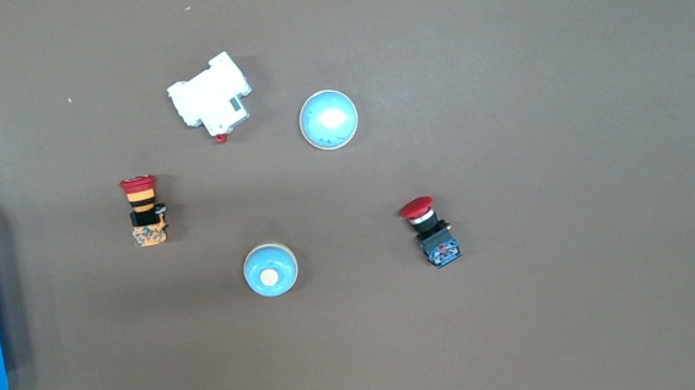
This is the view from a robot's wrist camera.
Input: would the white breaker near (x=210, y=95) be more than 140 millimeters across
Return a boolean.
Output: False
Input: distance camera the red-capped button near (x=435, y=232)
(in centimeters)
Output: About 53.5 centimeters.
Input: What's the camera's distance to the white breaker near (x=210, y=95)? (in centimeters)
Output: 49.5 centimeters or so.
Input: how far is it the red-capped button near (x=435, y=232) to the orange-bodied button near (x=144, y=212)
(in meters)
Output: It comes to 0.327 meters.
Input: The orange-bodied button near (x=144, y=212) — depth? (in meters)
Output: Roughly 0.532 meters.
